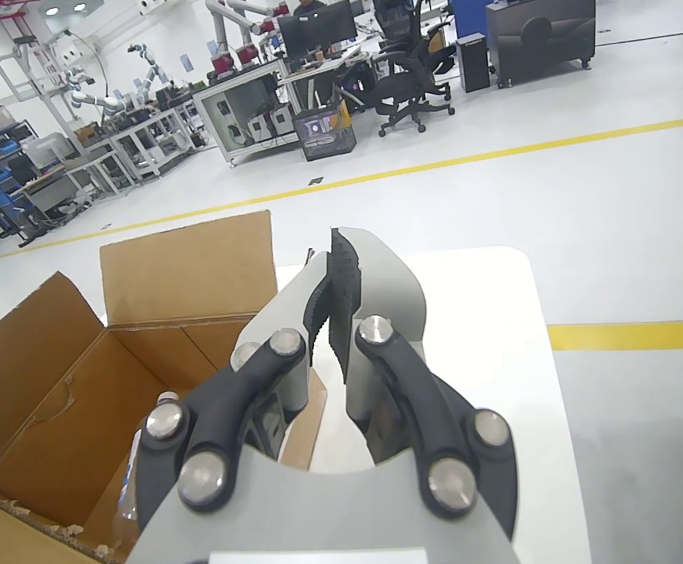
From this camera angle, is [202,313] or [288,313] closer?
[288,313]

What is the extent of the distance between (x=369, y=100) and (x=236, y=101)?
1487mm

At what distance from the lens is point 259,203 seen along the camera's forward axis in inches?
107.05

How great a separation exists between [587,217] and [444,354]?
1.436 meters

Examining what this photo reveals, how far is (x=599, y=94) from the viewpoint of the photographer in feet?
7.616

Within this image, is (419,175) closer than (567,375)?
No

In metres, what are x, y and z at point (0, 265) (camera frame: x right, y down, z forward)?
(-4.159, -0.183, 3.716)

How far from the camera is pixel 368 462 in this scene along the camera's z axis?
388 mm

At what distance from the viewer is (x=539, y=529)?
0.295 meters

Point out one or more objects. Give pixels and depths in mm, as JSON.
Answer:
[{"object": "box", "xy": [114, 352], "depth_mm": 477}]

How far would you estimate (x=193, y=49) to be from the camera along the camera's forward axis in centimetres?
514.0

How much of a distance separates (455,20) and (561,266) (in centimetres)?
376.7

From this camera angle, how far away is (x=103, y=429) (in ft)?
1.514

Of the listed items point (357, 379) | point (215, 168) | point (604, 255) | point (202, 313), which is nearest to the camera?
point (357, 379)

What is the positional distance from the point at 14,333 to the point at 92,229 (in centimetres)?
418.2

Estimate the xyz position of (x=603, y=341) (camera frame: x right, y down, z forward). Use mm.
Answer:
(824, 192, 1041)

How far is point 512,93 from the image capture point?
2856 mm

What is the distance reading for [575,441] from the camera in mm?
878
